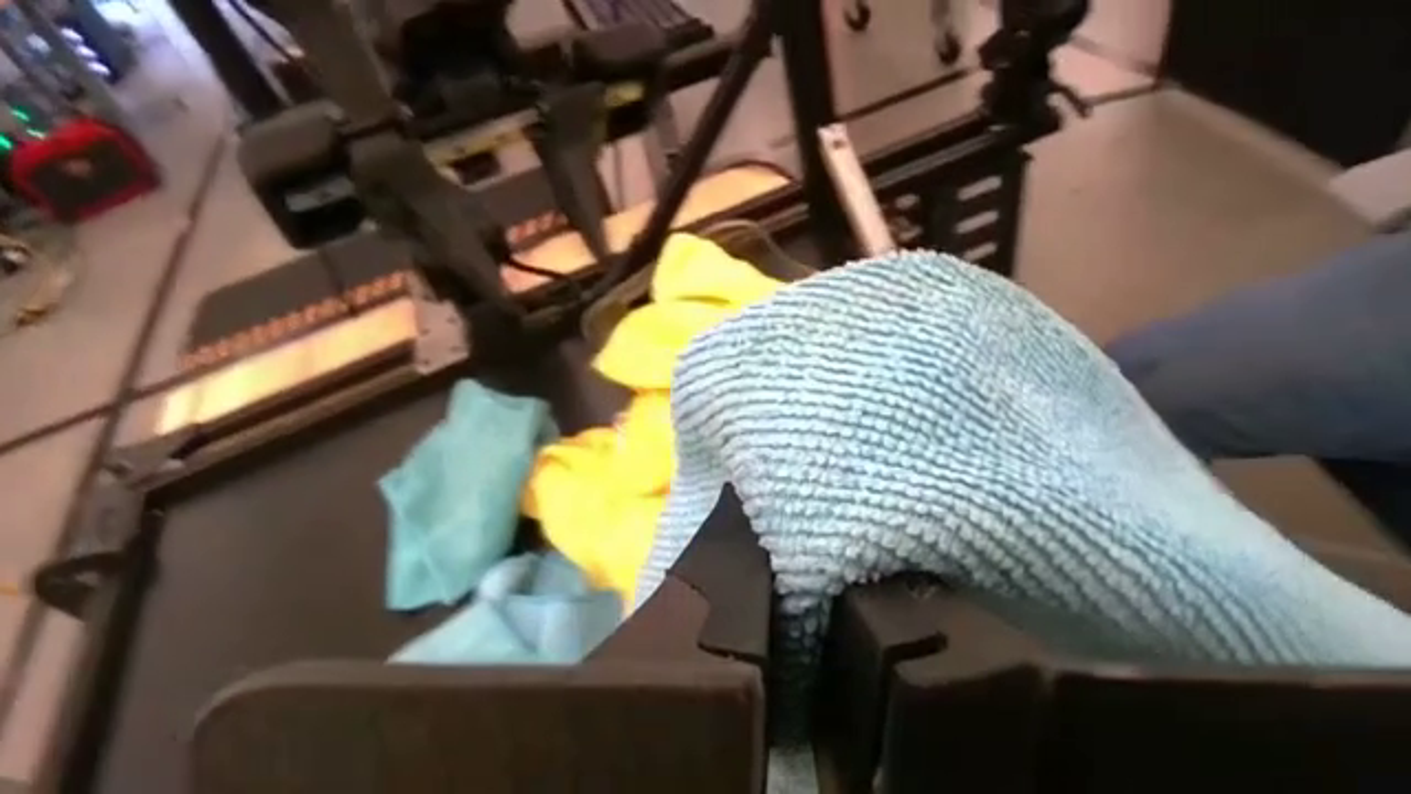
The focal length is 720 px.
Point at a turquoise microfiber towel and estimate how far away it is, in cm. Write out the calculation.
Pixel: (453, 486)
Edges: (410, 608), (491, 391)
Size in the image = √((491 − 410)² + (608 − 391)²) = 232 px
Actual size ≈ 17.3 cm
Depth = focal length × actual size ÷ size in the image = 720 × 17.3 ÷ 232 = 53.7 cm
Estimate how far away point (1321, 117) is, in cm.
180.8
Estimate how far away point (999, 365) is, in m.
0.095
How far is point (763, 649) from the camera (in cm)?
6.1
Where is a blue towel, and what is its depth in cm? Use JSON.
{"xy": [933, 440], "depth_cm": 8.6}
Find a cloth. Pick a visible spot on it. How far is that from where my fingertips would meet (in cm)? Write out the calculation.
Where the fingertips would meet: at (777, 529), depth ≈ 11.0 cm
Cloth: at (596, 492), depth ≈ 53.4 cm
Ahead = object depth − fingertip depth = 53.4 − 11.0 = 42.4 cm
Right of the fingertips ≈ -9.6 cm
Down from the fingertips ≈ 4.7 cm
Total distance = √(ahead² + right² + down²) = √(42.4² + (-9.6)² + 4.7²) = 43.7 cm
